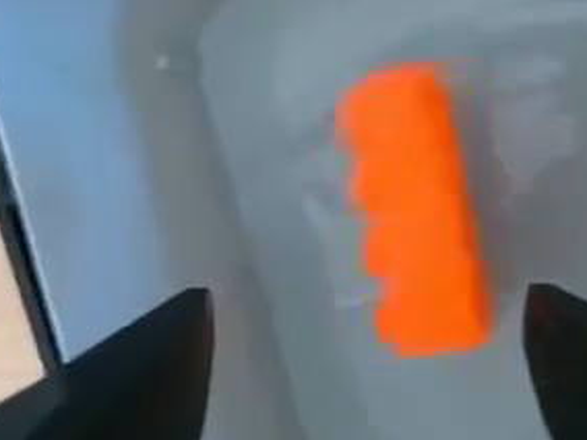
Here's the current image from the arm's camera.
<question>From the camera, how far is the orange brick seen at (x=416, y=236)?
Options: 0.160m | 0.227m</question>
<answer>0.160m</answer>
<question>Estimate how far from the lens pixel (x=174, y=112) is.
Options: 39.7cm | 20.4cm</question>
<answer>20.4cm</answer>
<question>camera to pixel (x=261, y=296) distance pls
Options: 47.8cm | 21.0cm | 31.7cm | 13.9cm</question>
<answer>21.0cm</answer>
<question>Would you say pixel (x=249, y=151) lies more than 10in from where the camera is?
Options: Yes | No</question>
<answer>No</answer>
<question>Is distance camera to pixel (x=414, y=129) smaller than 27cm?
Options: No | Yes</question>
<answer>Yes</answer>
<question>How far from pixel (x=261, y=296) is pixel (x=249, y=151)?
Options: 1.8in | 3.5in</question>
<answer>1.8in</answer>
